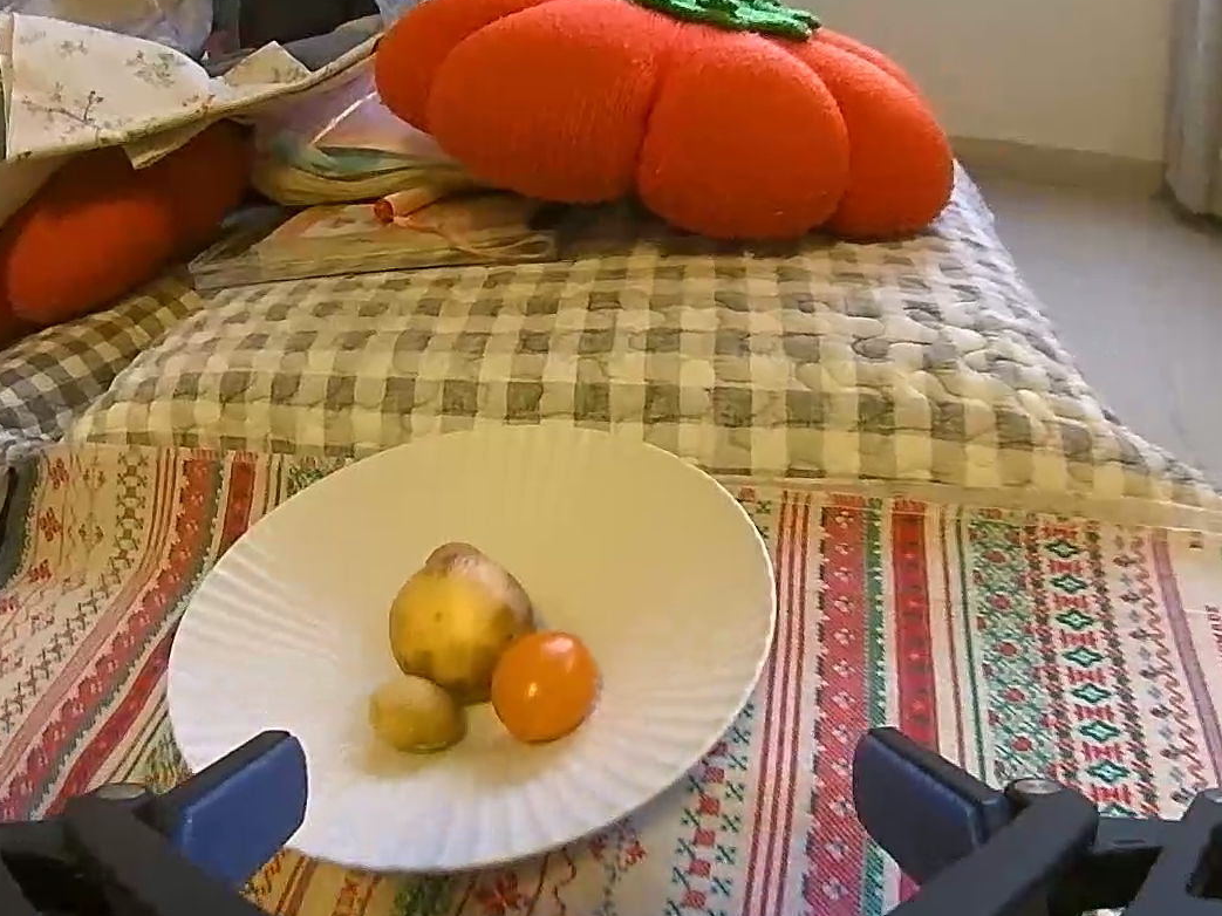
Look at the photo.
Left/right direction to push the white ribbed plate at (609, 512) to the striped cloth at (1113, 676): right.
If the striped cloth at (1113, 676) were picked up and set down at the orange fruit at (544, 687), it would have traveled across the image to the left.
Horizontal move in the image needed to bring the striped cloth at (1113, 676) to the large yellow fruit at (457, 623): left.
